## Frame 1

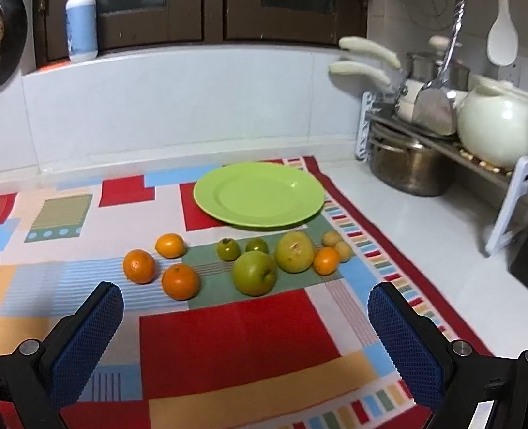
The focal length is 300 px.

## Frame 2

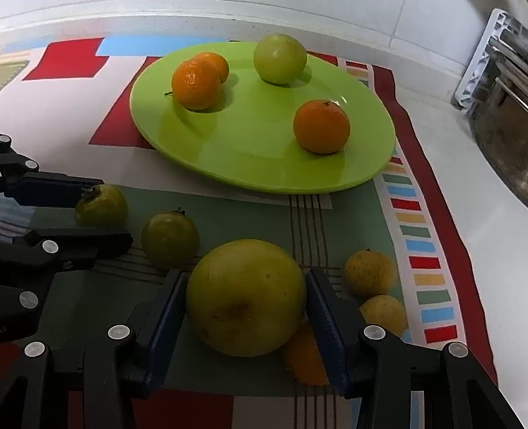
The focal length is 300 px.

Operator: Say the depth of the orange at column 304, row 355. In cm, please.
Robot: 11.1 cm
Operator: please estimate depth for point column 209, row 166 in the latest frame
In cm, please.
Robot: 17.0 cm
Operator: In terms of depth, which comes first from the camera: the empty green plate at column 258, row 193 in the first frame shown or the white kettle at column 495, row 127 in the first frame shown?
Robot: The white kettle
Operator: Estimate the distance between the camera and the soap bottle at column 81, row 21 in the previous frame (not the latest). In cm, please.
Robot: 37.6 cm
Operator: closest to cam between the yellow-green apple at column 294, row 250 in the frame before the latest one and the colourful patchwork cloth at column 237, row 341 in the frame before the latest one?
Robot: The colourful patchwork cloth
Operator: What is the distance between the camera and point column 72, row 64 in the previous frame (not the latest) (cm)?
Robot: 41.3 cm
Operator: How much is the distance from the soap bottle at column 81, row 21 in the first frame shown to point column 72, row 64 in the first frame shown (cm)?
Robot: 8.3 cm
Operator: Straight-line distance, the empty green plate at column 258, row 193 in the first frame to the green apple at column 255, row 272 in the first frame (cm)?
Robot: 23.3 cm
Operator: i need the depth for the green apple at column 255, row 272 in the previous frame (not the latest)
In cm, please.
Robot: 30.9 cm
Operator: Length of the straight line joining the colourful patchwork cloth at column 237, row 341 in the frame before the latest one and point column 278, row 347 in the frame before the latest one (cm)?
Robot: 4.0 cm
